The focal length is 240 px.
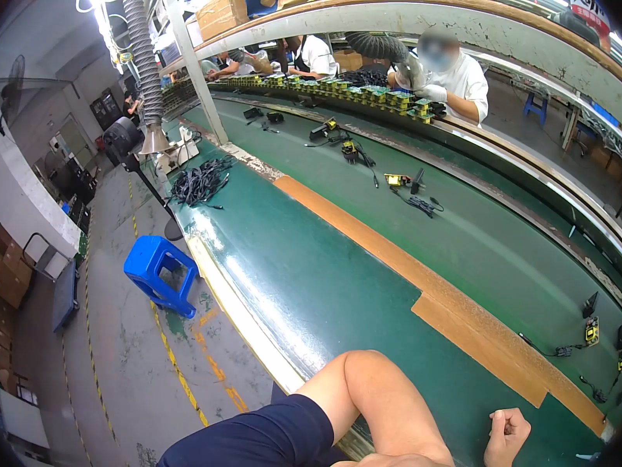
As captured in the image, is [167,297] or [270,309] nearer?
[270,309]

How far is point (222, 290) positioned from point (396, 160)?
0.568 metres

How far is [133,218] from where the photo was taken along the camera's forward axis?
6.990 feet

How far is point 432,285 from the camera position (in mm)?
394

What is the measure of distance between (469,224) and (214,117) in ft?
3.078

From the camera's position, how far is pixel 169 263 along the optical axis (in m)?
1.455

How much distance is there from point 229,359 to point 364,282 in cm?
101.3

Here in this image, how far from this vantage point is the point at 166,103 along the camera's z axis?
5.870 feet

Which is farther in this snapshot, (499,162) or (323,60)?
(323,60)

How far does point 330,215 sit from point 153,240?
107.7 centimetres

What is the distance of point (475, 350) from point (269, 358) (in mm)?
355

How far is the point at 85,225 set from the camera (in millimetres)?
2171

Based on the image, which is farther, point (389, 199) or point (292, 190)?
point (292, 190)

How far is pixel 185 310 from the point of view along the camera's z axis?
124.6 cm

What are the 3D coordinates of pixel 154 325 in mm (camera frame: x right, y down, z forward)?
(-1040, 617, 1259)

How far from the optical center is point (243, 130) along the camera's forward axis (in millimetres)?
972

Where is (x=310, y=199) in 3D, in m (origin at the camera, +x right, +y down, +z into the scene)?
(-0.002, -0.084, 0.596)

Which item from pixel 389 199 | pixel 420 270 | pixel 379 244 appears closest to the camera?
pixel 420 270

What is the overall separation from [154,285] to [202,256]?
854mm

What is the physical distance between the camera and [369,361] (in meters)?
0.253

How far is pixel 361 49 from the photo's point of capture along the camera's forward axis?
1.881 feet

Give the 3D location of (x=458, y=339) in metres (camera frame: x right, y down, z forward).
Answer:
(0.249, 0.179, 0.320)

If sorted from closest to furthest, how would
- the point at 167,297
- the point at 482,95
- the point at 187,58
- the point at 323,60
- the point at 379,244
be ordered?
the point at 379,244 → the point at 187,58 → the point at 482,95 → the point at 167,297 → the point at 323,60
